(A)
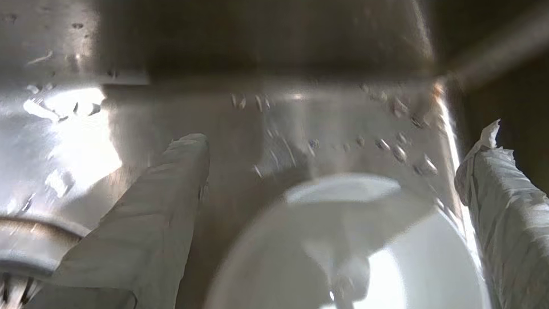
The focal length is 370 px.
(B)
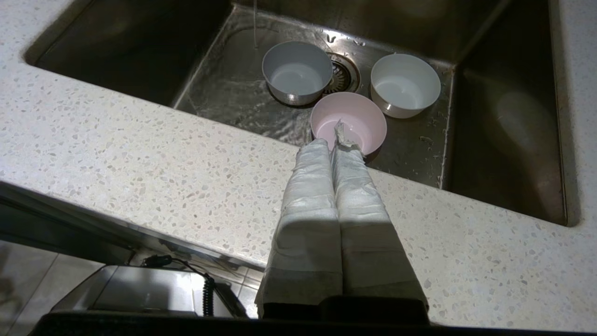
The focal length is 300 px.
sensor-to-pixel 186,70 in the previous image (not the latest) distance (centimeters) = 19.9
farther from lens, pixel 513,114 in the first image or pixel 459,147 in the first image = pixel 459,147 in the first image
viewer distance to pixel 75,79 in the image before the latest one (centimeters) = 19.2
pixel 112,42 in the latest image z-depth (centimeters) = 36.9
